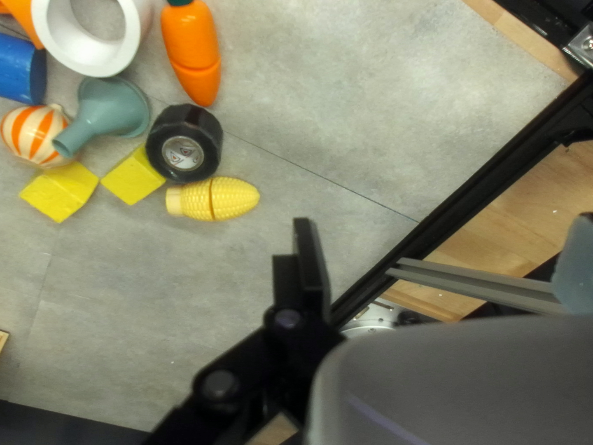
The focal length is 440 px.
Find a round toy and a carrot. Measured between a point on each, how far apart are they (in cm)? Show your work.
Round toy: at (31, 137), depth ≈ 30.9 cm
Carrot: at (194, 50), depth ≈ 27.9 cm
Gap in the image plane ≈ 12.9 cm
Depth gap = 30.9 - 27.9 = 3.0 cm
Distance = sqrt(gap in the image plane^2 + depth gap^2) = sqrt(12.9^2 + 3.0^2) = 13.2 cm
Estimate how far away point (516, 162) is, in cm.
34.7
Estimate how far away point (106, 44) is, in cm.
29.2
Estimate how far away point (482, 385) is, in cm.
7.0
